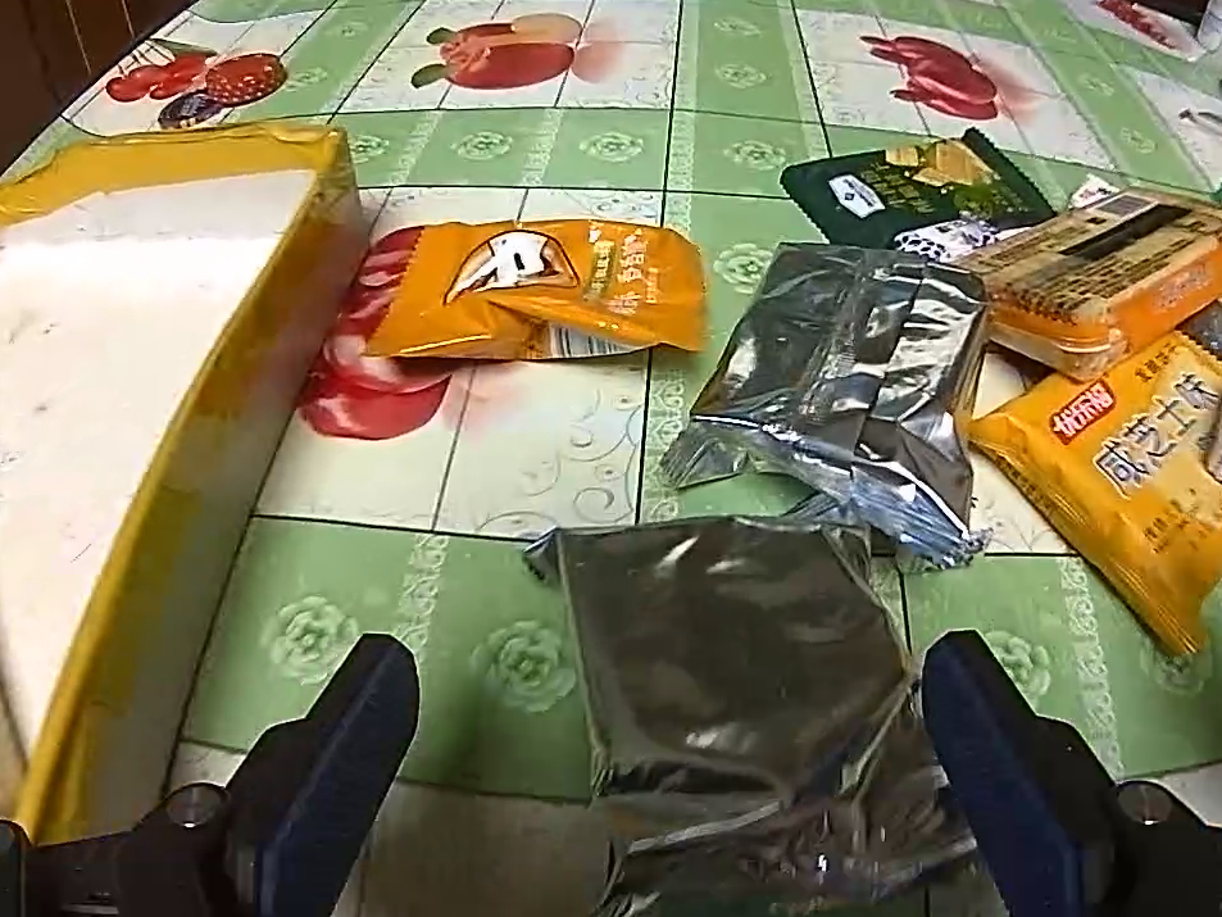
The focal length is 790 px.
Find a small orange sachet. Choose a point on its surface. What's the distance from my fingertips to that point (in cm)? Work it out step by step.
Where the fingertips would meet: pixel (666, 637), depth ≈ 13.1 cm
Small orange sachet: pixel (510, 286), depth ≈ 19.1 cm
Ahead = object depth - fingertip depth = 19.1 - 13.1 = 6.0 cm
Right of the fingertips ≈ -3.9 cm
Down from the fingertips ≈ -7.0 cm
Straight-line distance = √(ahead² + right² + down²) = √(6.0² + (-3.9)² + (-7.0)²) = 10.0 cm
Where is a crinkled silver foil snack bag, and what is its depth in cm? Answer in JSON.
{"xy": [759, 744], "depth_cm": 12.2}
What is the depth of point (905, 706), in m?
0.130
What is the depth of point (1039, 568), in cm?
17.3
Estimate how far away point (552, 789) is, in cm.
13.9
